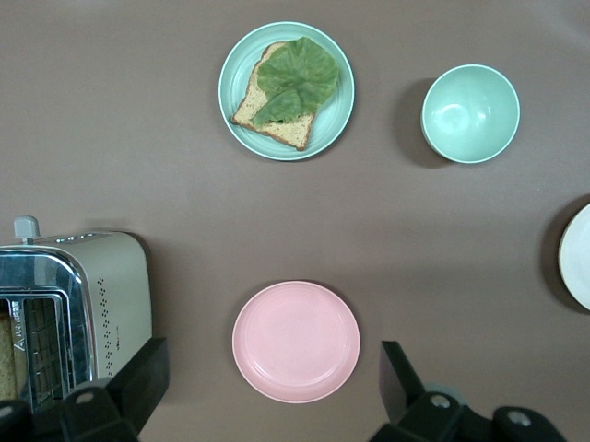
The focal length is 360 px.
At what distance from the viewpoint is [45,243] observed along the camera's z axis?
412mm

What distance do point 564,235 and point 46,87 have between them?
2.700ft

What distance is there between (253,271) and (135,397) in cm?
44.6

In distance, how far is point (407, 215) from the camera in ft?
1.823

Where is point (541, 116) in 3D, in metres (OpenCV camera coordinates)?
(0.371, -0.166, 0.540)

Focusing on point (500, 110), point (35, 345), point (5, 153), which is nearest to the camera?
point (35, 345)

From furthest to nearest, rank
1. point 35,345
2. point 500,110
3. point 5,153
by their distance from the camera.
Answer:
point 5,153, point 500,110, point 35,345

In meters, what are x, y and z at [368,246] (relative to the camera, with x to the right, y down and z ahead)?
(0.110, 0.034, 0.561)

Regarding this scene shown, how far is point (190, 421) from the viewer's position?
0.591 meters

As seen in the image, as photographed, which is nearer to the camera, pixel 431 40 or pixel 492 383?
pixel 431 40

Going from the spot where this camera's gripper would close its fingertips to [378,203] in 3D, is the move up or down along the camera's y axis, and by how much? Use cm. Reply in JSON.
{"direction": "up", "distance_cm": 9.5}

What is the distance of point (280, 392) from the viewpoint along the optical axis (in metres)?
0.567

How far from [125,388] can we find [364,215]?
47.4cm

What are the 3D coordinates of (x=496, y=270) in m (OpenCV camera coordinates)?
(0.313, 0.072, 0.560)

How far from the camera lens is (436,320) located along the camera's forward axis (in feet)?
1.866

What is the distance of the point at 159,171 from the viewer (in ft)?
1.824

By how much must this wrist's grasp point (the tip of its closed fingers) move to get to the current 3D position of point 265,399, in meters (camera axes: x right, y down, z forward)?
(-0.042, 0.226, 0.423)

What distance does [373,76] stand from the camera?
539 mm

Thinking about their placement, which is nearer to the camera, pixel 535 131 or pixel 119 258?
pixel 119 258

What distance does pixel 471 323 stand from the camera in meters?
0.568

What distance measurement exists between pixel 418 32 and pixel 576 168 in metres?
0.321

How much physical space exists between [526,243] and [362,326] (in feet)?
0.946

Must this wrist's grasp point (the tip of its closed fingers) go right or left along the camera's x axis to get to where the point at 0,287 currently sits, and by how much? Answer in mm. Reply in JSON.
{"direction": "left", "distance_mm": 316}

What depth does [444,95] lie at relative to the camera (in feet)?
1.707

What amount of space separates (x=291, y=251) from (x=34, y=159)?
430 millimetres

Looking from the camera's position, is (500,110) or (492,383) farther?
(492,383)

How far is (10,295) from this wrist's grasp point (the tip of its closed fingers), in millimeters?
381
